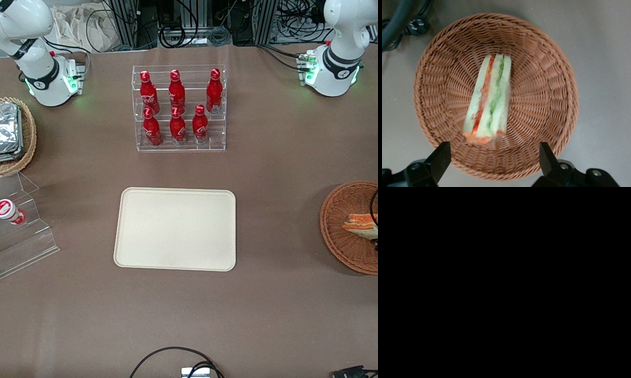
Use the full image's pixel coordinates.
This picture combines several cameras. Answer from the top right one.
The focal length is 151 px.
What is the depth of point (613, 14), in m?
0.249
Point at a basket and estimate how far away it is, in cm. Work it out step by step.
Position in the image: (545, 97)
Endpoints: (432, 145), (559, 47)
Apparent span = √((559 - 432)² + (145 - 47)²) = 160 px
True span ≈ 28.8 cm
Depth = focal length · true span / apparent span = 151 · 28.8 / 160 = 27.2 cm
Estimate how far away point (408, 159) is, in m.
0.383
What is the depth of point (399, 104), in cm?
35.8
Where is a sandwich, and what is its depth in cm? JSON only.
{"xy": [489, 100], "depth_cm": 20.9}
